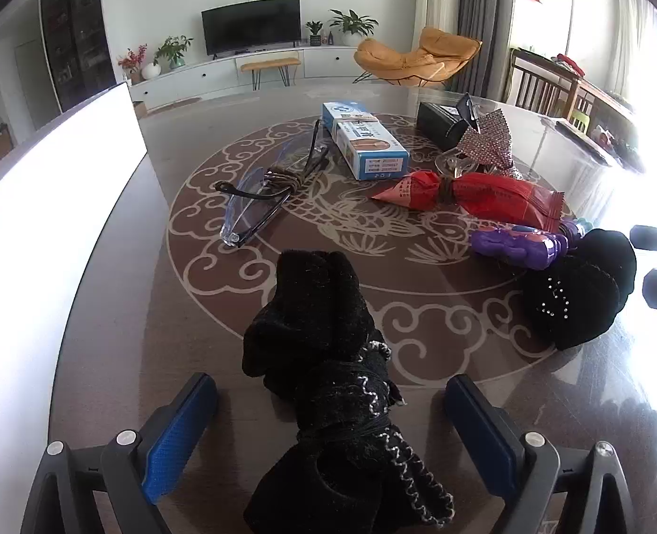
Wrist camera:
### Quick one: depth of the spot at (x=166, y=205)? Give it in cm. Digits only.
20.7

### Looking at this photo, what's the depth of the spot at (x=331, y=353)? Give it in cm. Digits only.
8.5

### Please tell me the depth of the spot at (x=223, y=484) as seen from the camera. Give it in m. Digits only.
0.084

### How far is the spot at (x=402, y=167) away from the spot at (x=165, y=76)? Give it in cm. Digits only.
293.3

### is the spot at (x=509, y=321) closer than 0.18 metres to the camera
Yes.

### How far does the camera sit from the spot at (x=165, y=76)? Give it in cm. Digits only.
197.7

